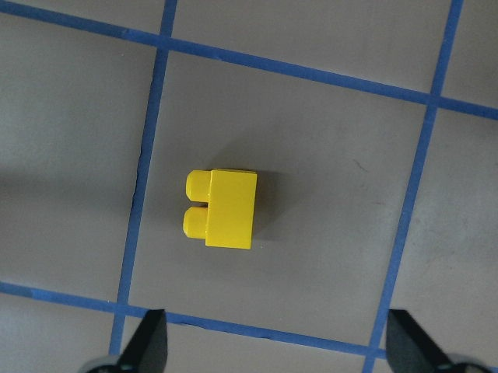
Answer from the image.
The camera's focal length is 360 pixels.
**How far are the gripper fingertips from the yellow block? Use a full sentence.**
Measured at the fingertips, my distance to the yellow block is 0.127 meters.

